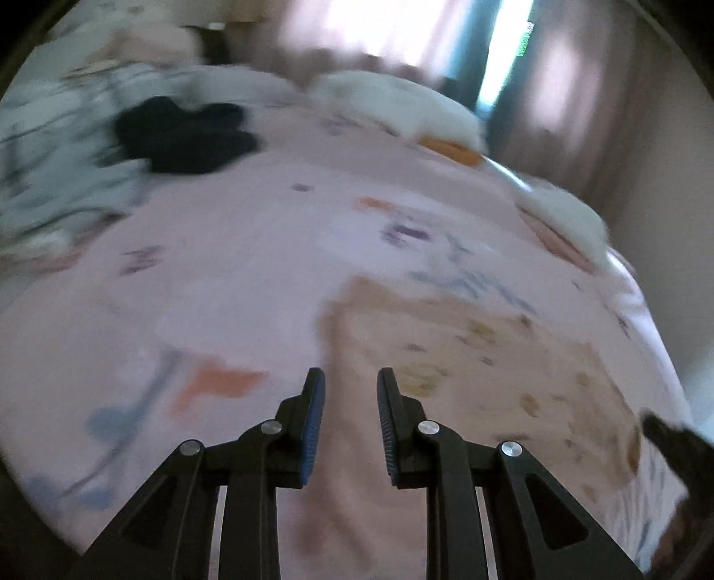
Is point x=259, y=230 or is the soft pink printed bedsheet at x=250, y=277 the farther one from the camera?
point x=259, y=230
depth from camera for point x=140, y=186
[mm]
320 mm
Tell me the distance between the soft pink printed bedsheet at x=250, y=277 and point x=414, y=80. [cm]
133.9 cm
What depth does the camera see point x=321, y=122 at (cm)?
58.9 cm
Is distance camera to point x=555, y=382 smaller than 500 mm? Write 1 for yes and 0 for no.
1
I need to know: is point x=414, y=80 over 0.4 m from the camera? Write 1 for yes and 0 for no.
1
